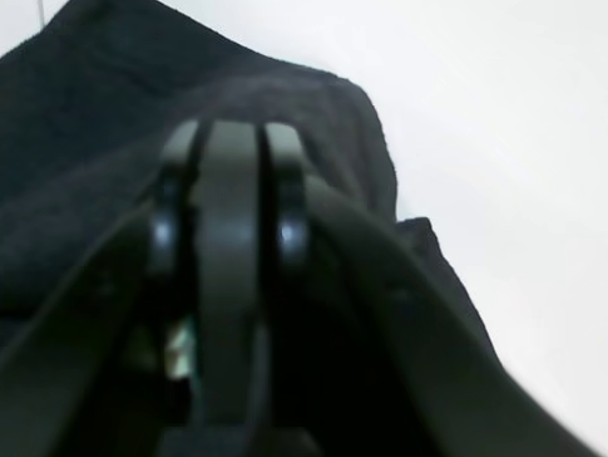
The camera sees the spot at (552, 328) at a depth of 0.22 m.
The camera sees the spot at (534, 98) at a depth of 0.23 m.
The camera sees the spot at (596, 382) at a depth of 0.22 m.
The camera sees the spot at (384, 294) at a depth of 0.08 m.
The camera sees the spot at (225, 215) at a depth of 0.09 m.
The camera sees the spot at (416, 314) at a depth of 0.08 m.
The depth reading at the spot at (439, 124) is 0.23 m.
